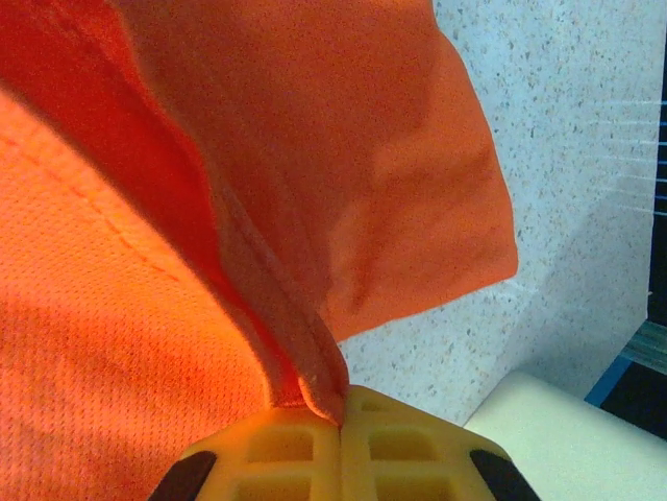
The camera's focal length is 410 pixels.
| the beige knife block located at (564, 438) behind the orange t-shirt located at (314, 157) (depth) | 88 millimetres. |
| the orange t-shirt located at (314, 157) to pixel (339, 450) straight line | 107 millimetres. |
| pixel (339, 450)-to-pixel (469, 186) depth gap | 134 millimetres. |
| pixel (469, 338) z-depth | 244 millimetres. |
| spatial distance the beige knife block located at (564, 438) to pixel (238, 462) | 241 millimetres. |
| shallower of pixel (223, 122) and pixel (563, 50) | Pixel (223, 122). |
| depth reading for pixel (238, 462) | 61 millimetres. |
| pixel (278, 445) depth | 72 millimetres. |
